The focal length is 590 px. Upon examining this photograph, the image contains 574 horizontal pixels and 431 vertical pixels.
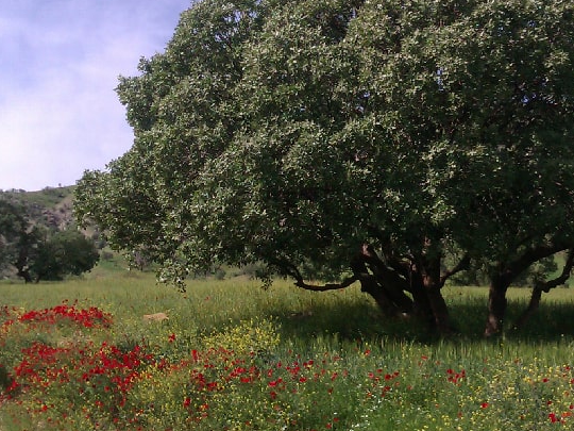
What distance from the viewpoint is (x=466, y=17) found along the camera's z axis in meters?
11.4

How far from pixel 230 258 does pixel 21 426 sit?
5.16 meters

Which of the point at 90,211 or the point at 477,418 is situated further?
the point at 90,211

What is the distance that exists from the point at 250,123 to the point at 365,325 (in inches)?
242

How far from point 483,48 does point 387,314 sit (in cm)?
796

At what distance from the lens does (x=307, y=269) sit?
16.8 m

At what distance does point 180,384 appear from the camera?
35.7 ft

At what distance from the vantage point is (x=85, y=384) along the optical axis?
12.6m

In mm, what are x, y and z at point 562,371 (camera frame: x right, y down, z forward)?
(4067, 2312, 8445)

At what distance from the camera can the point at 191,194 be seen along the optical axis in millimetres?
13345

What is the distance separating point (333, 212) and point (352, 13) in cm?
575

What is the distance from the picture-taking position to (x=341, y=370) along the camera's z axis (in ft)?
34.6

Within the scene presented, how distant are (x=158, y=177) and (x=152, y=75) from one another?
4202mm

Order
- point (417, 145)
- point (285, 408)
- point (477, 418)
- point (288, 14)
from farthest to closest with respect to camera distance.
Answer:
point (288, 14), point (417, 145), point (285, 408), point (477, 418)

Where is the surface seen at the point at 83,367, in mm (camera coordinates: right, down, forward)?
(-4173, 3134, 12952)

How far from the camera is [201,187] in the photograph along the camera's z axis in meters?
13.0

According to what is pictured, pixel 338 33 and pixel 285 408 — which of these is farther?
pixel 338 33

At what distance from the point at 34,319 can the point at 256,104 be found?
400 inches

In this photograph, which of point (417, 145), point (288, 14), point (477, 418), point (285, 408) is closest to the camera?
point (477, 418)

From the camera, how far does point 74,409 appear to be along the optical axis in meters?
12.3

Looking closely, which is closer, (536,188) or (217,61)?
(536,188)

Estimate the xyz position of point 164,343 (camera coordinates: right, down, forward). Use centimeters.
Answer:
(-284, 298, 1443)

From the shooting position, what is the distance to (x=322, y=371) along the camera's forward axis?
10452 mm
